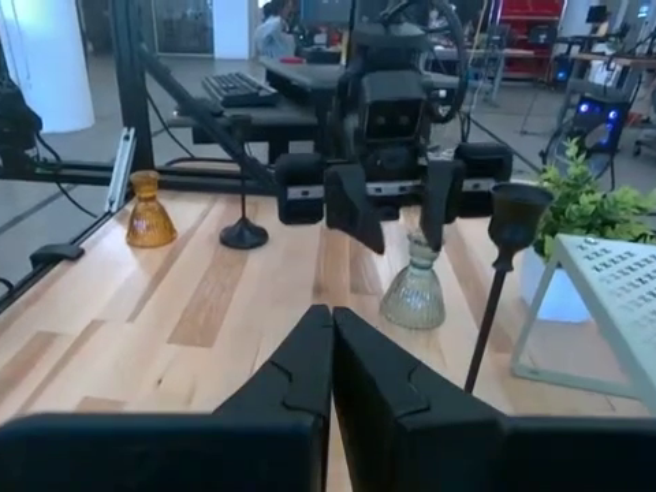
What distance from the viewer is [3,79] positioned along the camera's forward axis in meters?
0.696

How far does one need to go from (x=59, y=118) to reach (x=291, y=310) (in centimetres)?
392.3

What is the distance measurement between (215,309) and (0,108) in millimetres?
588

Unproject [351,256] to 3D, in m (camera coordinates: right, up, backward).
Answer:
(0.030, -0.014, -0.593)

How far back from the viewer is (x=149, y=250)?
569 millimetres

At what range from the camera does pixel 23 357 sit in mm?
376

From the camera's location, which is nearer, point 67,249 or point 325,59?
point 67,249

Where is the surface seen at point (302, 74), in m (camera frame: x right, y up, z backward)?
(-0.069, 0.452, -1.172)

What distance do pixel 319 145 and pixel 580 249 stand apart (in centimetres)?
83.6

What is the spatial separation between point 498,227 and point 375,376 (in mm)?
195

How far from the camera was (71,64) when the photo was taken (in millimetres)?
3414

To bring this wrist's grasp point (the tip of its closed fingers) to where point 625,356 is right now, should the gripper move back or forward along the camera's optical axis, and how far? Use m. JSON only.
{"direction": "forward", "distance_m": 0.134}

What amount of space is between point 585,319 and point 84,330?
0.517m

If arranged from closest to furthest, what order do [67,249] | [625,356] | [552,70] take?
[625,356] → [67,249] → [552,70]

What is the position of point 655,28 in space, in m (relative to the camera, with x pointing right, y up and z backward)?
(2.842, 1.903, -4.142)

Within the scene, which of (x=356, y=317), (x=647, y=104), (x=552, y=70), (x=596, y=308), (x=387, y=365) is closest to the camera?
(x=387, y=365)

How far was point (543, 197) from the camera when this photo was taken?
0.243 m

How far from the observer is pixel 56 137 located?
345.7 cm

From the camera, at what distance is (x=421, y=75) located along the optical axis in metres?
0.328

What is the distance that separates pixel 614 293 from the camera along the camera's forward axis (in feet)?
0.950

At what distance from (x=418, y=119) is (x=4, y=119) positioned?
751 millimetres

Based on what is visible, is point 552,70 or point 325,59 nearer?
point 325,59

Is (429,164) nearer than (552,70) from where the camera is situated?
Yes

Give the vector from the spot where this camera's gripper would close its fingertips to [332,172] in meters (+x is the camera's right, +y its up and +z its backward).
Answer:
(0.002, 0.071, -0.209)

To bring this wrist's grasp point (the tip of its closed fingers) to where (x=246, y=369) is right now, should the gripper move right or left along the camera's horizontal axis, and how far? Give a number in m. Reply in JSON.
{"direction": "left", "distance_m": 0.074}

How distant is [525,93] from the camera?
5201 millimetres

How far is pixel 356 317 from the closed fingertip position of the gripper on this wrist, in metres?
0.014
